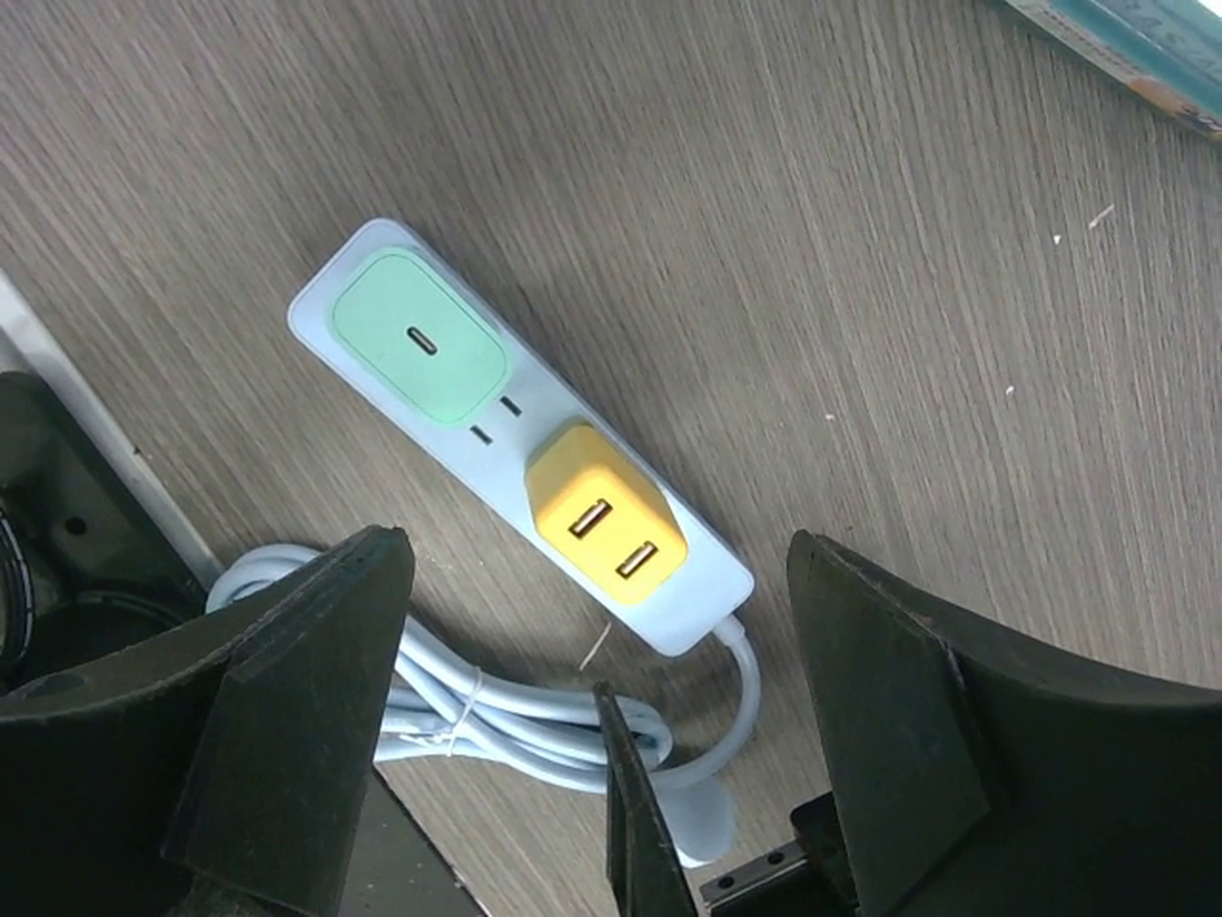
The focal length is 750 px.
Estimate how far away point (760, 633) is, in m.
0.302
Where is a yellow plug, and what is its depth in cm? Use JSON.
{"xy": [596, 507], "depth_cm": 19.3}
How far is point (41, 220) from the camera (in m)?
0.213
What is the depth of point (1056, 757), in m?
0.062
